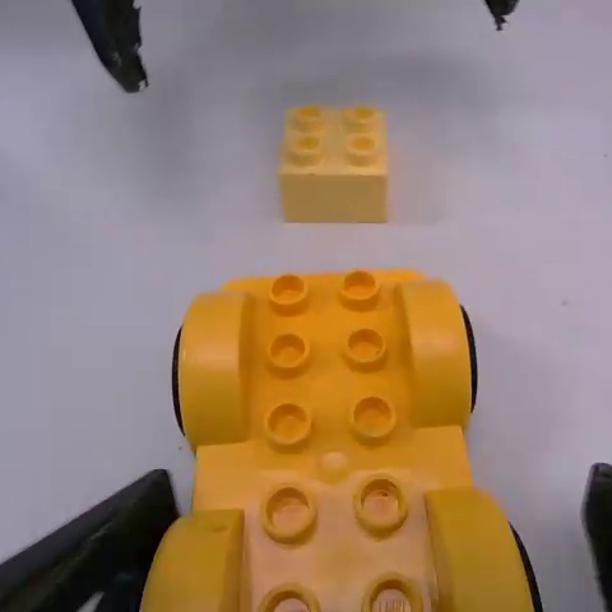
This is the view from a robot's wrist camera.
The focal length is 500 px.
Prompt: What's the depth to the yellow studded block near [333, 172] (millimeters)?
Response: 145 mm

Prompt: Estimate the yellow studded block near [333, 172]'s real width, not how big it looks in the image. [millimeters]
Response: 31 mm

